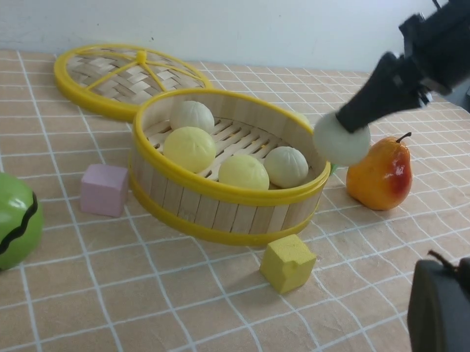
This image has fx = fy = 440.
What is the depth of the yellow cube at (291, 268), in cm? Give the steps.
Actual size ≈ 5.0 cm
Edges: (268, 243), (304, 282)
Size in pixels = √((304 - 268)² + (282 - 243)²) = 53 px
Depth = focal length · actual size / size in pixels = 440 · 5.0 / 53 = 41.5 cm
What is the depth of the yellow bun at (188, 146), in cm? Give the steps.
Actual size ≈ 5.3 cm
Edges: (168, 135), (213, 159)
Size in pixels = √((213 - 168)² + (159 - 135)²) = 51 px
Depth = focal length · actual size / size in pixels = 440 · 5.3 / 51 = 45.7 cm
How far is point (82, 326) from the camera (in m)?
0.32
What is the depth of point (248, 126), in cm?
59.4
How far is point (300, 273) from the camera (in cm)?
40.1
